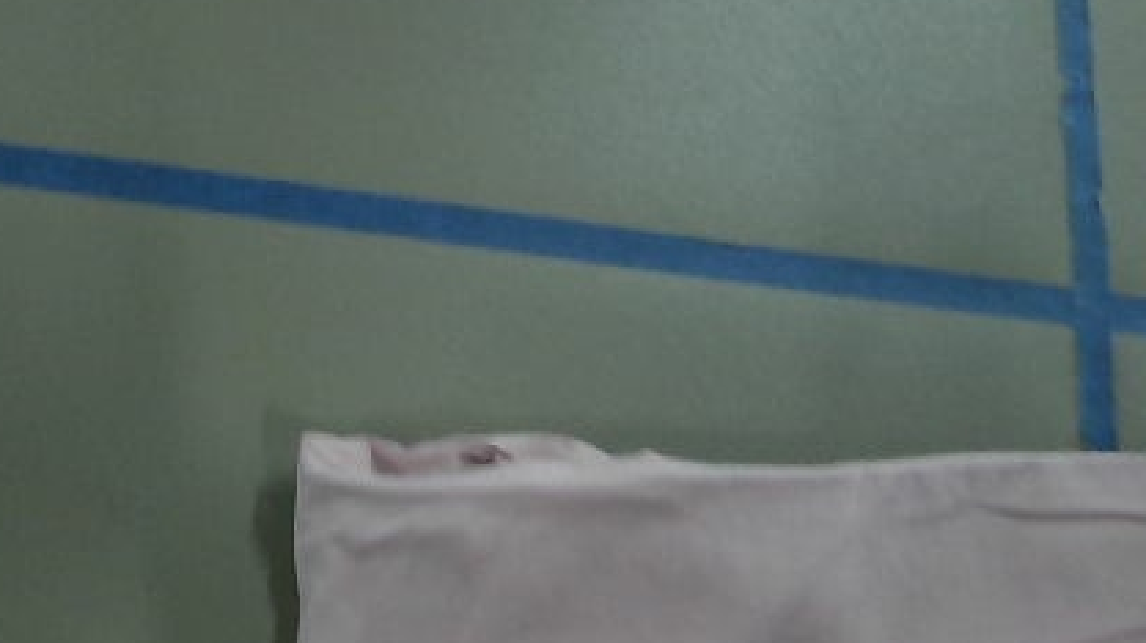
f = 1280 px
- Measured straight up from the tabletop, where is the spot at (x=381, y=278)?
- Roughly 0.0 inches.
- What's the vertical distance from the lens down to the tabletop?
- Roughly 11.2 inches.
